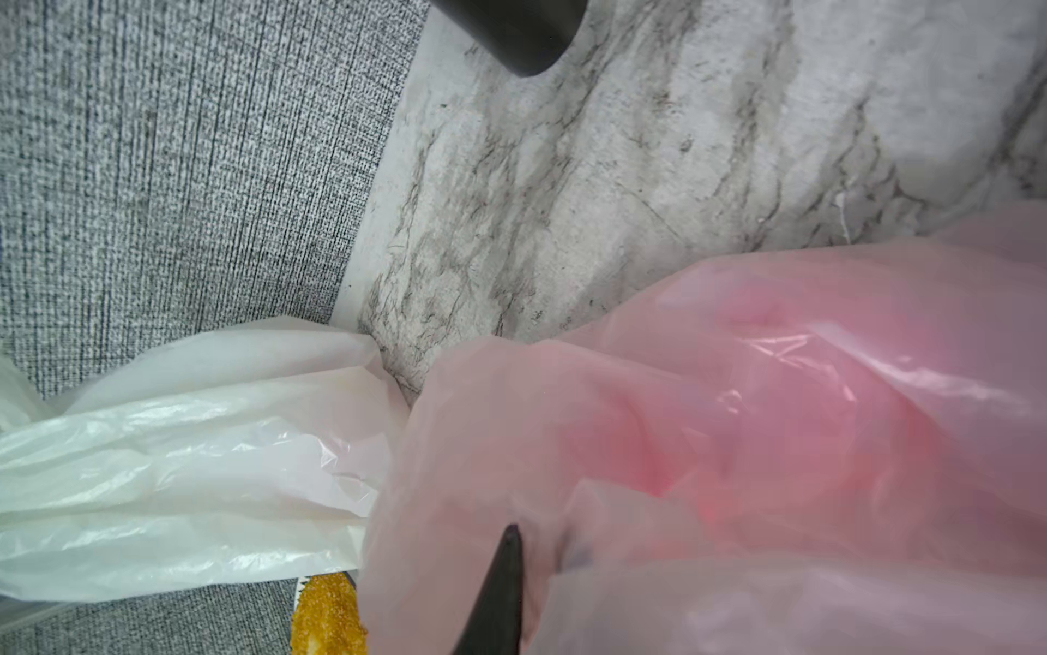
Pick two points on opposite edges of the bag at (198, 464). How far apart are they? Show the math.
Actual span ~ 17.0 cm
Opposite edges: (184, 339), (213, 582)
Span in the image = sqrt((213 - 184)**2 + (582 - 339)**2) = 245 px
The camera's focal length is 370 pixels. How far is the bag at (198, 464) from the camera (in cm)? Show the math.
Distance from the camera = focal length * actual span / span in the image = 370 * 17.0 / 245 = 25.7 cm
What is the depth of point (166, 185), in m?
0.34
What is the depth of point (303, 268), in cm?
45.0
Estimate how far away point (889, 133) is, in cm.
15.4
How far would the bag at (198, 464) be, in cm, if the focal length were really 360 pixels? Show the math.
Distance from the camera = focal length * actual span / span in the image = 360 * 17.0 / 245 = 25.0 cm
